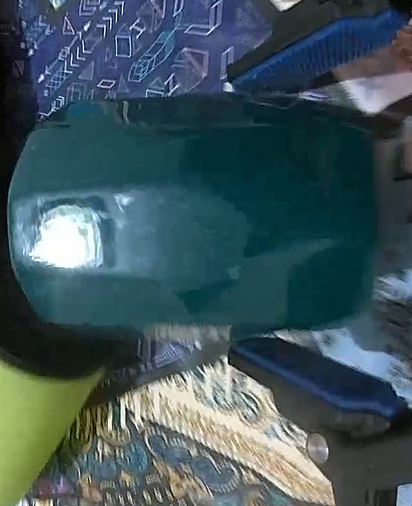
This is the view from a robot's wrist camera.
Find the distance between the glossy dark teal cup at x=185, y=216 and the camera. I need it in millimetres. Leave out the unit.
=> 84
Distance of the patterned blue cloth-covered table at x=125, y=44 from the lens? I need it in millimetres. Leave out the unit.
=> 160
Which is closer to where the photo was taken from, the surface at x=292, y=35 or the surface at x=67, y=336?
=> surface at x=292, y=35
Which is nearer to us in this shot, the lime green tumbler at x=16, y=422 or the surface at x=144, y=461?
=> lime green tumbler at x=16, y=422
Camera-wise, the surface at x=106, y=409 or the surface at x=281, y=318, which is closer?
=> surface at x=281, y=318
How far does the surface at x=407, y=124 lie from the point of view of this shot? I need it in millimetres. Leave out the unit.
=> 115
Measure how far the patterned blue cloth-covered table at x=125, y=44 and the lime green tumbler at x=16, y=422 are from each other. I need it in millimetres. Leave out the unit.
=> 166
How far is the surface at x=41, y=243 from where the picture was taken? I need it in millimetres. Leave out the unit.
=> 90
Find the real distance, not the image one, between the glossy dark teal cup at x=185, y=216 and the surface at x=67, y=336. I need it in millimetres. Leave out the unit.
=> 92
